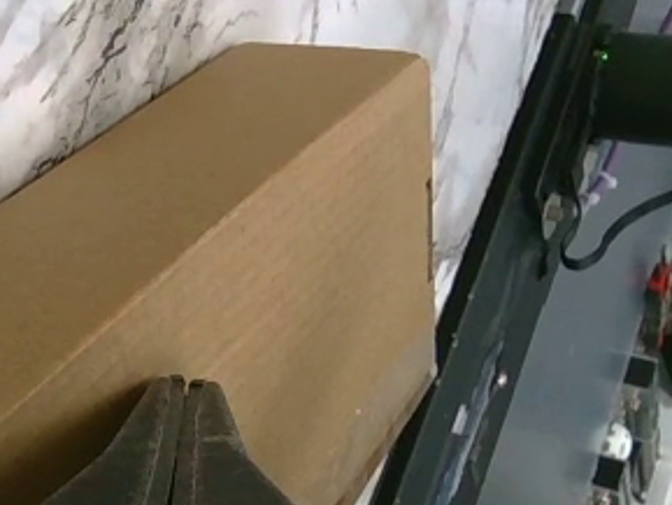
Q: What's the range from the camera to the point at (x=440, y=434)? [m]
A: 0.460 meters
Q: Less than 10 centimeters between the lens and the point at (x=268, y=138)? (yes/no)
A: no
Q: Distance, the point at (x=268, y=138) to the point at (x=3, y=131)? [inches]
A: 2.0 inches
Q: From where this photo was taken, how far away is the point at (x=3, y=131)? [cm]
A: 17.0 centimeters
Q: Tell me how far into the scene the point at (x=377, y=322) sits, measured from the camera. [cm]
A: 21.8 centimeters
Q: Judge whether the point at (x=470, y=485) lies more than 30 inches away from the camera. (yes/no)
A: no
